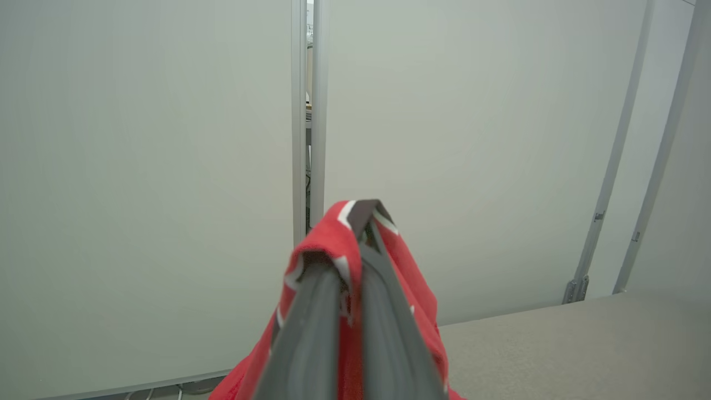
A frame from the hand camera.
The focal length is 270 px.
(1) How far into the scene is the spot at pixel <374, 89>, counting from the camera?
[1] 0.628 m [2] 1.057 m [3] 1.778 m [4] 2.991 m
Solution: [1] 0.628 m
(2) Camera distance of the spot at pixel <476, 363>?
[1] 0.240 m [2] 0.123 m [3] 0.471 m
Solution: [3] 0.471 m
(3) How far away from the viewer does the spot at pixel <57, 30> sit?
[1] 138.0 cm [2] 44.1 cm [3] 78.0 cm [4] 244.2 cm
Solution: [2] 44.1 cm
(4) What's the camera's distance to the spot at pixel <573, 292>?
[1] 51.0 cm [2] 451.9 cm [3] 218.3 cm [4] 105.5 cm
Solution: [4] 105.5 cm
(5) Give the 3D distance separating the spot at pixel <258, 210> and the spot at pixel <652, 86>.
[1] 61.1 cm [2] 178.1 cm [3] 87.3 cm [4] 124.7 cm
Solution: [4] 124.7 cm
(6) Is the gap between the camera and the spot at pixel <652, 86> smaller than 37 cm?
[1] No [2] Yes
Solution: [1] No
